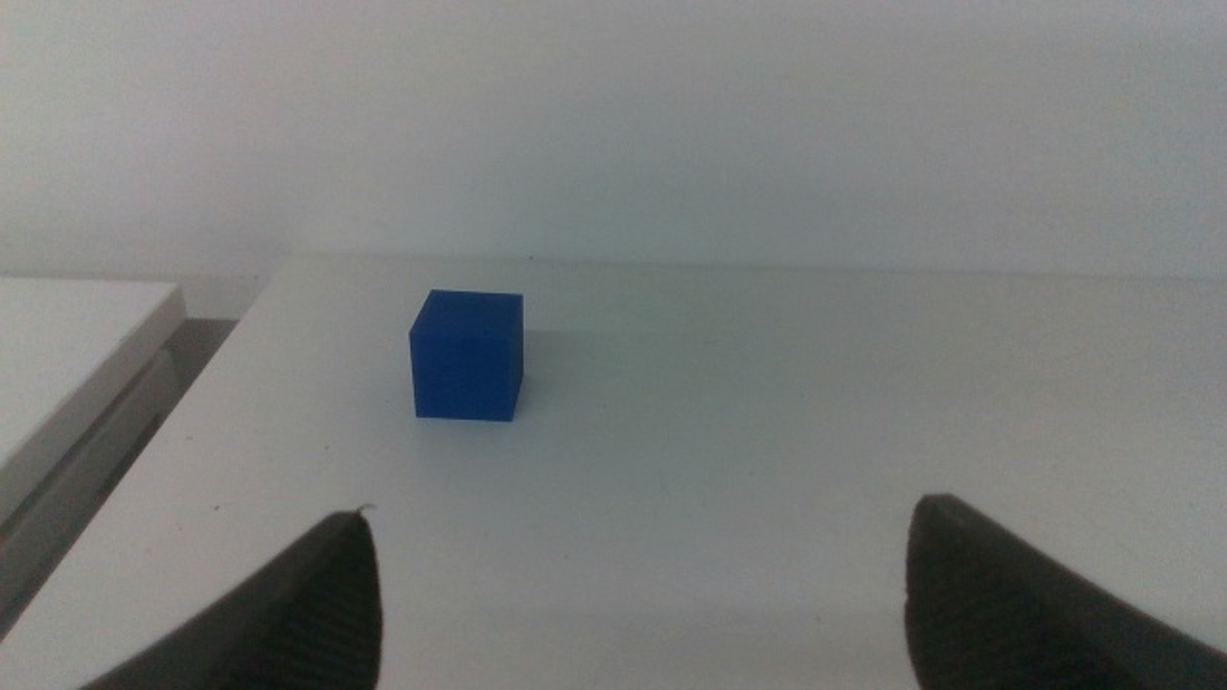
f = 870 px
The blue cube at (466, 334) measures 2 inches across.
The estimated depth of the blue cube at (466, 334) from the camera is 17 inches.
